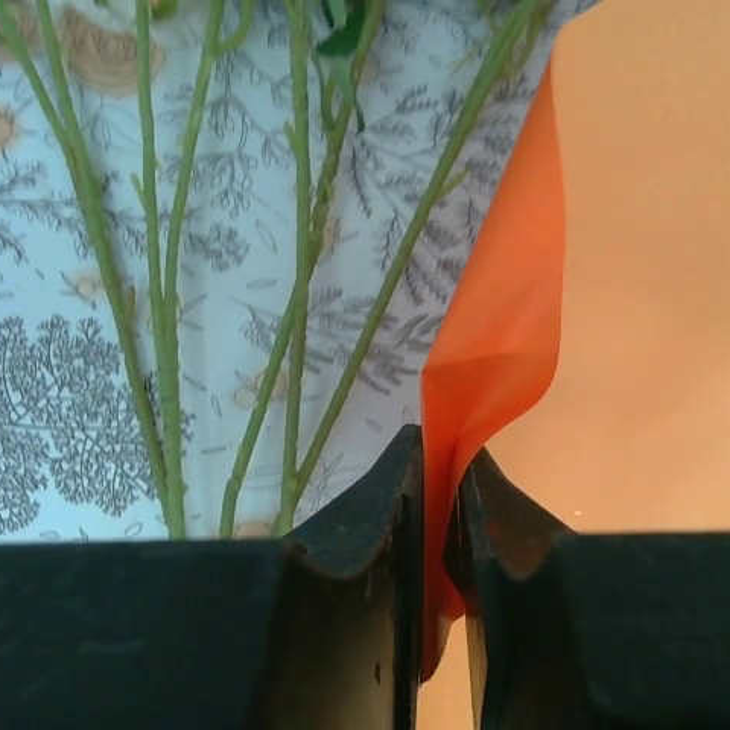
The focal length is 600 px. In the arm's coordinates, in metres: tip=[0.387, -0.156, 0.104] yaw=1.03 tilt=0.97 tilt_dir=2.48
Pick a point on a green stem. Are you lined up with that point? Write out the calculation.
Green stem: at (504, 44)
Spot straight below the gripper: (440, 441)
Error right in the image ≈ 0.038 m
Error up in the image ≈ 0.160 m
Image right, in the arm's axes = (cos(yaw), sin(yaw)) = (cos(1.03), sin(1.03)) = (0.515, 0.857)
Image up, in the arm's axes = (-sin(yaw), cos(yaw)) = (-0.857, 0.515)
Move = error right * image right + error up * image up = 0.038 * (0.515, 0.857) + 0.160 * (-0.857, 0.515) = (-0.118, 0.115) m
Goal = tip + move = (0.387, -0.156) + (-0.118, 0.115) = (0.269, -0.041) m
Length of the move = sqrt((-0.118)^2 + 0.115^2) = 0.165 m
Lined up (within 0.02 m)? 0.165 >= 0.02, so no
